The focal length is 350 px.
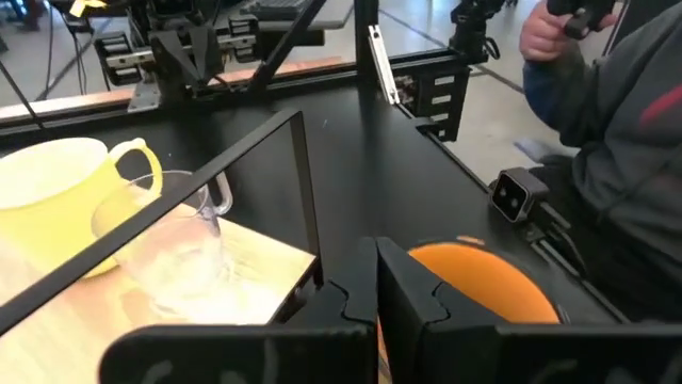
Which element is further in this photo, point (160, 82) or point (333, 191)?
point (160, 82)

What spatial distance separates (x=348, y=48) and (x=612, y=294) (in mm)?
723

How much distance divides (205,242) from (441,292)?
0.22 meters

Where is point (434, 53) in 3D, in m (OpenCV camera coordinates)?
(0.206, -0.321, 0.780)

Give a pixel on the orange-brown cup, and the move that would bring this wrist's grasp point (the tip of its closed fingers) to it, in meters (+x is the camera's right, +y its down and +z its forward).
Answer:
[482,282], offset (0.080, 0.037, 0.114)

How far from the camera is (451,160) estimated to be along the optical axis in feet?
1.55

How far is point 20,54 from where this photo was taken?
368.3 centimetres

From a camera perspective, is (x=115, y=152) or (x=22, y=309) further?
(x=115, y=152)

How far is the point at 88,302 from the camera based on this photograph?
27.3 cm

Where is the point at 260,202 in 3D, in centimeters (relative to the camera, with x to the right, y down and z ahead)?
(-10.2, 0.8, 42.6)

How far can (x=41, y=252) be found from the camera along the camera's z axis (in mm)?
257

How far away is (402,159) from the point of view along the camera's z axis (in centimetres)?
48.0

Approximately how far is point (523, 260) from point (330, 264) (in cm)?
18.8

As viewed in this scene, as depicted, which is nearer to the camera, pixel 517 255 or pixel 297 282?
pixel 297 282

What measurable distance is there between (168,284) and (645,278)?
67.9 cm

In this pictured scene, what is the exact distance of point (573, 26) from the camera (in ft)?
1.71

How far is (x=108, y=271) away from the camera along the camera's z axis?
0.972 ft

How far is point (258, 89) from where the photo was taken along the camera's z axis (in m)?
0.67
